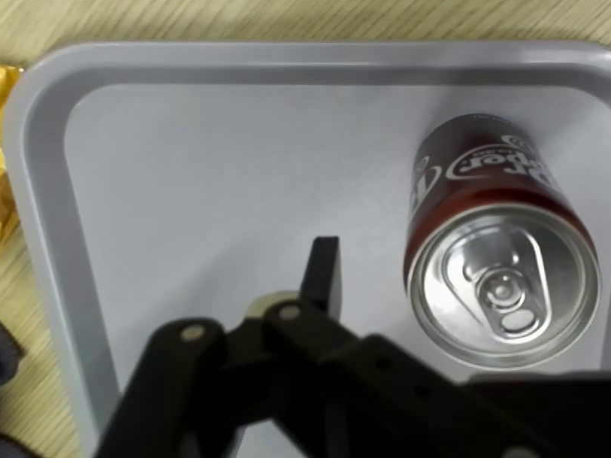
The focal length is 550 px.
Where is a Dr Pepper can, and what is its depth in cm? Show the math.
Pixel: (502, 273)
Edges: (408, 296), (565, 198)
Span in the image = sqrt((565 - 408)^2 + (296 - 198)^2) = 185 px
Physical span: about 5.5 cm
Distance = focal length * physical span / span in the image = 550 * 5.5 / 185 = 16.4 cm
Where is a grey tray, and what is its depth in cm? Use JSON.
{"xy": [201, 153], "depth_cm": 26.7}
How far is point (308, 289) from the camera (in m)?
0.128
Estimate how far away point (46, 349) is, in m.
0.322
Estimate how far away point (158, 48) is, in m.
0.243
